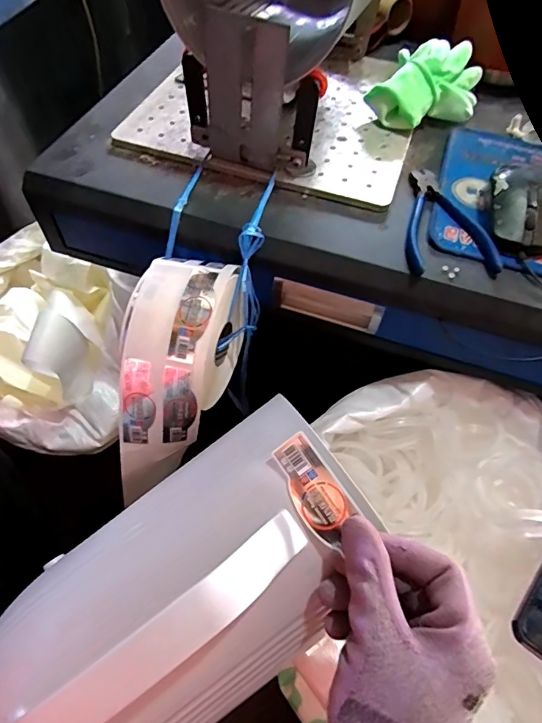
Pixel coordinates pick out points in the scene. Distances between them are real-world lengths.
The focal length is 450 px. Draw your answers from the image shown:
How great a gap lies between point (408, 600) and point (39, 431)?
20.99 inches

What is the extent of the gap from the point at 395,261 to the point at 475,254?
0.076 m

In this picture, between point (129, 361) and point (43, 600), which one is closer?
point (43, 600)

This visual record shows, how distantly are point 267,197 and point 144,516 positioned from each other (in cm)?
30.1

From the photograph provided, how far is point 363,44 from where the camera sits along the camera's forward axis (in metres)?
0.566

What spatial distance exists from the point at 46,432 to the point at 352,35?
646 millimetres

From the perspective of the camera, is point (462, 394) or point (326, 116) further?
point (326, 116)

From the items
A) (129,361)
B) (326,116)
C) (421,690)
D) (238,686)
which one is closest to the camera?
(421,690)

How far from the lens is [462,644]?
221 mm

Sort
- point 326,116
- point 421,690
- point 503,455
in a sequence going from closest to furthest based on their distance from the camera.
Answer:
point 421,690 → point 503,455 → point 326,116

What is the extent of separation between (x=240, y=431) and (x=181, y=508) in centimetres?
7.0

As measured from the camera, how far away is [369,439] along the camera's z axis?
459 mm

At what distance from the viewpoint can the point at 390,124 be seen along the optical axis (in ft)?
1.604

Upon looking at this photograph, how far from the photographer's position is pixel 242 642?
27.3 cm

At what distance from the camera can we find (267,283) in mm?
440

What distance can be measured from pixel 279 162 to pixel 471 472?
35.8 cm

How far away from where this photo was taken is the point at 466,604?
9.15 inches

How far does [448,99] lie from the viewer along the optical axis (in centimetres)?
49.0

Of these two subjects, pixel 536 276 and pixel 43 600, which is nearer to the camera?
pixel 43 600

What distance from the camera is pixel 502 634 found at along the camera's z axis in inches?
14.79

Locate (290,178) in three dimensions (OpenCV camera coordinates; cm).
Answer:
(1.9, -18.0, 44.1)

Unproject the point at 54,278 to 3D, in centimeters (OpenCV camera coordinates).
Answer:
(-32.7, -12.5, 67.6)

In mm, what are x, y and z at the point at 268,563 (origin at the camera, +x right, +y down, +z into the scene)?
(-1, 115, 255)
